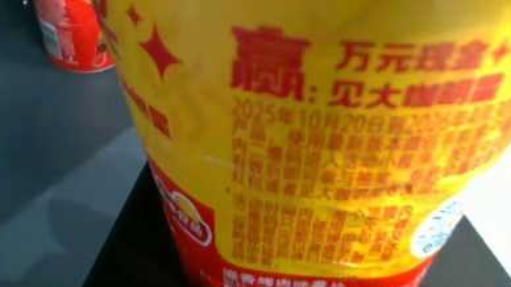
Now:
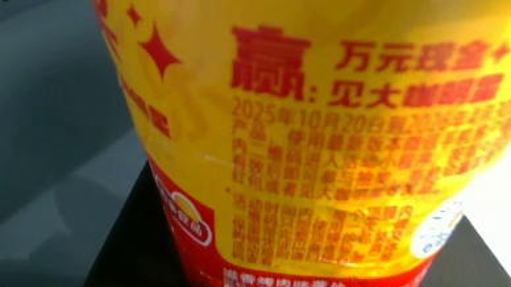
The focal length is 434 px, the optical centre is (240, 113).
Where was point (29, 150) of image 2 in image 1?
out of view
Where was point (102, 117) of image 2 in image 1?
[68, 143]
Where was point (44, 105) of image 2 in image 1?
[9, 134]
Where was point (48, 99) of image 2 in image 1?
[13, 127]
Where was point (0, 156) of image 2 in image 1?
out of view
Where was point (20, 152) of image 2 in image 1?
out of view
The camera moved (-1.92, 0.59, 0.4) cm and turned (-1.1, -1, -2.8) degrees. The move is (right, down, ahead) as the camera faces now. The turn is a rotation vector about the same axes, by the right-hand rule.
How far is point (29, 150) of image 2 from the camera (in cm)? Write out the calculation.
Same point in image 1: out of view, so can't triangulate
Estimated depth ≈ 26.8 cm
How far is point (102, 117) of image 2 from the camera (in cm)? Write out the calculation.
Same point in image 1: (68, 143)
Lens distortion: small
Without the rotation = (68, 143) rotated by (1.1, 1, 2.8) degrees = (76, 126)
Disparity in x = 76 - 102 = -26 px
Pixels from centre = 76 - 240 = -164 px
Depth = (focal length * move right - pixels from centre * move ahead) / disparity = (434 * (-1.92) - (-164) * 0.4) / (-26) = (-833.28 - (-65.6)) / (-26) = -767.68 / (-26) = 29.5 cm
